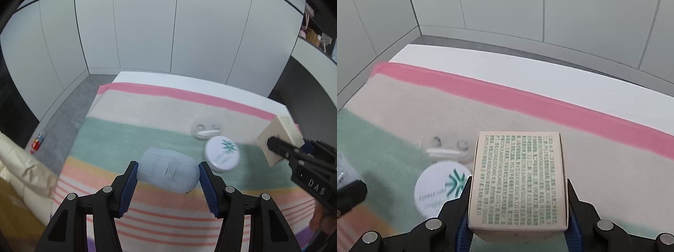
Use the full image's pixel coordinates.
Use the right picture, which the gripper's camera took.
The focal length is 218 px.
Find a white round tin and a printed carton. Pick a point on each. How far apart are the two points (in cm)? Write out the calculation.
White round tin: at (440, 189), depth ≈ 16.6 cm
Printed carton: at (518, 184), depth ≈ 9.3 cm
Offset across the image ≈ 6.9 cm
Depth offset = 16.6 - 9.3 = 7.3 cm
Distance = √(offset across the image² + depth offset²) = √(6.9² + 7.3²) = 10.0 cm
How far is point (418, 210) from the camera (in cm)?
17.0
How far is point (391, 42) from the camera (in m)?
1.127
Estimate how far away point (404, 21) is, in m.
1.137
